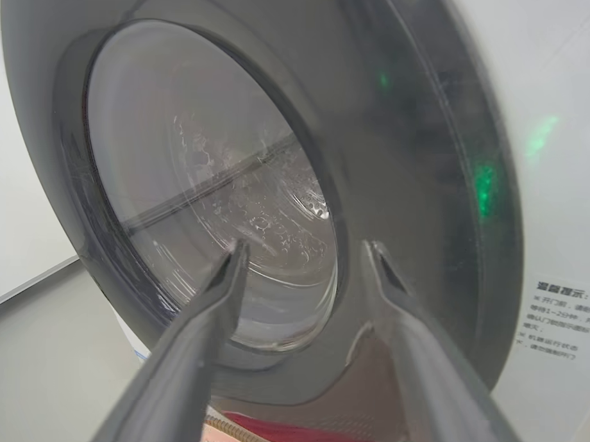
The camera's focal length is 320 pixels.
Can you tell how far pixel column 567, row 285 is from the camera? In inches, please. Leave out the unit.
5.7

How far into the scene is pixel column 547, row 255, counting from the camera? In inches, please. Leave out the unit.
5.8

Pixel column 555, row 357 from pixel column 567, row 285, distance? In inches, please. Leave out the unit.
1.8

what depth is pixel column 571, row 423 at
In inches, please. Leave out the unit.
6.7

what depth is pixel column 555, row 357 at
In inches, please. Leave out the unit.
6.3

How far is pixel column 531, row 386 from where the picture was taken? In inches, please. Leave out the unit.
6.9

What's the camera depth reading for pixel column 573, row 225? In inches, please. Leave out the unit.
5.4

